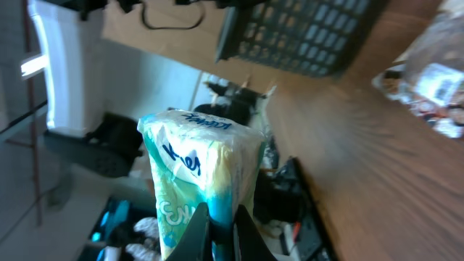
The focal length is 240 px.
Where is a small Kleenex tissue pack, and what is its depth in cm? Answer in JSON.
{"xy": [205, 149], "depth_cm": 8.2}
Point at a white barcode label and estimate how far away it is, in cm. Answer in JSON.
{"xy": [440, 80], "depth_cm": 27.1}
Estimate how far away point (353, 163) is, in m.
0.416
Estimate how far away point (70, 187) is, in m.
4.707
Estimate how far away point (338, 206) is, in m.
0.418
